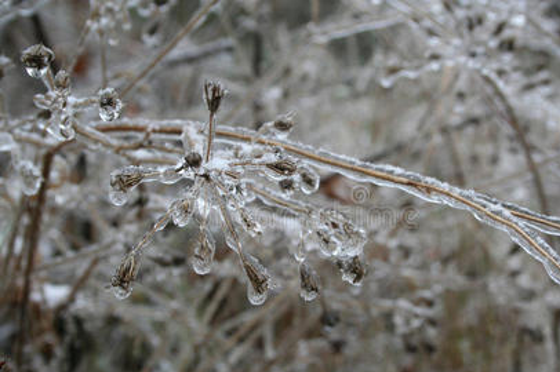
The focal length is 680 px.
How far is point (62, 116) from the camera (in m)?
0.177
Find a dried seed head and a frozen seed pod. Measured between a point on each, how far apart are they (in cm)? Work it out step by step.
Dried seed head: at (124, 276), depth ≈ 16.5 cm
Frozen seed pod: at (255, 280), depth ≈ 17.0 cm
Gap across the image ≈ 3.1 cm
Depth gap = 17.0 - 16.5 = 0.5 cm
Straight-line distance = √(gap across the image² + depth gap²) = √(3.1² + 0.5²) = 3.1 cm
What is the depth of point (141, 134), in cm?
20.0
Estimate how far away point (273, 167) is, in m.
0.167
